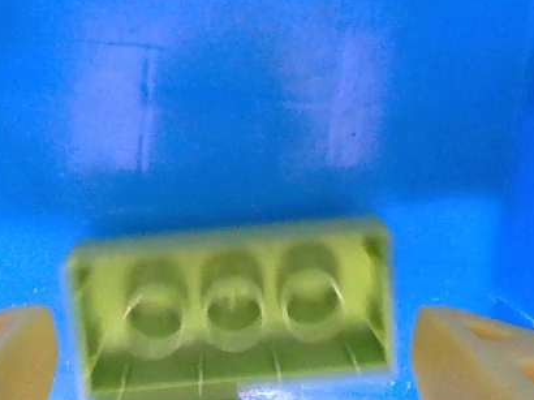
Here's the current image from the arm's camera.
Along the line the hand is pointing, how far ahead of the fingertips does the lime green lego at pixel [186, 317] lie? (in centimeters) 0.7
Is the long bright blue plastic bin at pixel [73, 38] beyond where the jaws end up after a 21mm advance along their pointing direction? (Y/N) Y.
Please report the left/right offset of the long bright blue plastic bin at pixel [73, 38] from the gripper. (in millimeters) left by 35
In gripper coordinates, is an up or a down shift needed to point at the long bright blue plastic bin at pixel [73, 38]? up
